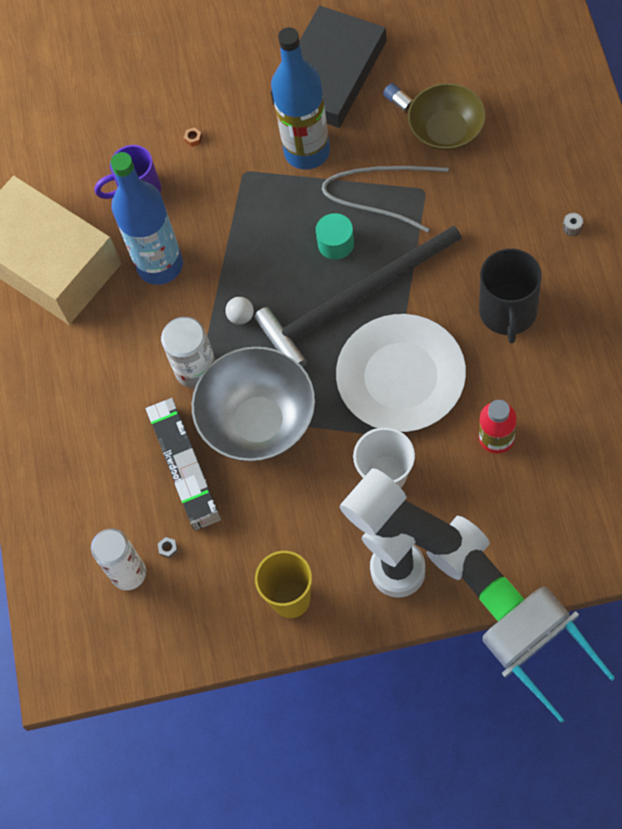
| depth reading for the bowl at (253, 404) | 7 ft |
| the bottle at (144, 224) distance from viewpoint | 7 ft |
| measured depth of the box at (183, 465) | 7 ft |
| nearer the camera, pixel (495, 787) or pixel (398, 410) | Pixel (398, 410) |
